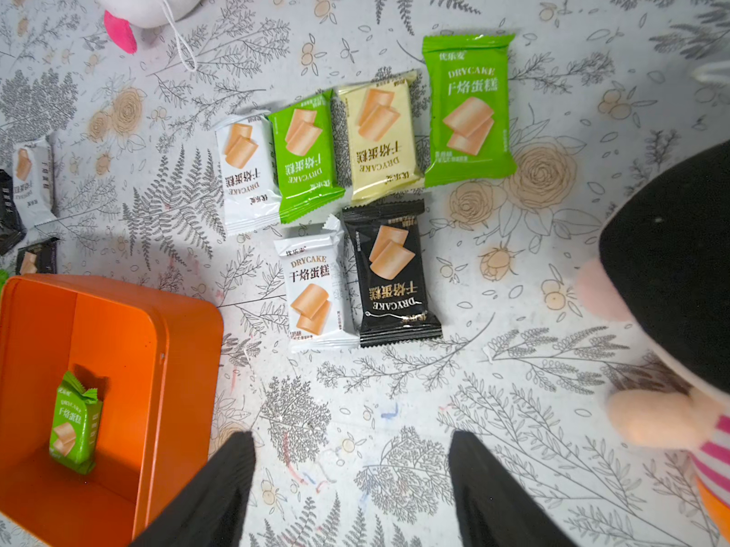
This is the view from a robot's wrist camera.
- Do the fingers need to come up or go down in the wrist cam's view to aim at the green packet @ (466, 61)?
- up
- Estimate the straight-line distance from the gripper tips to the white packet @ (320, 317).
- about 12.1 centimeters
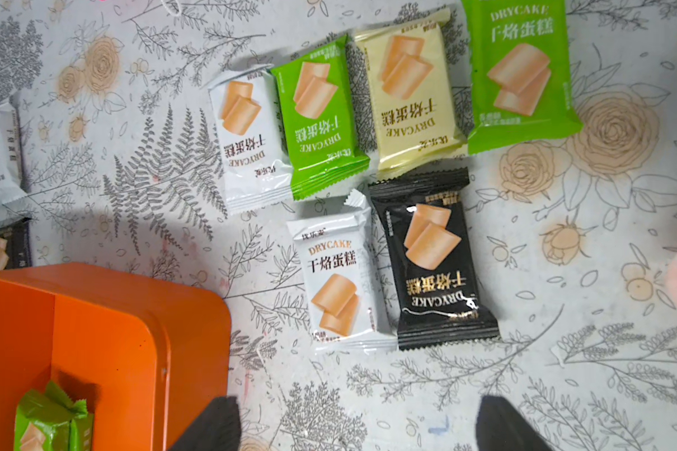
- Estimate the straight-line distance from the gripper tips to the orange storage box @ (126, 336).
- about 27.4 centimeters
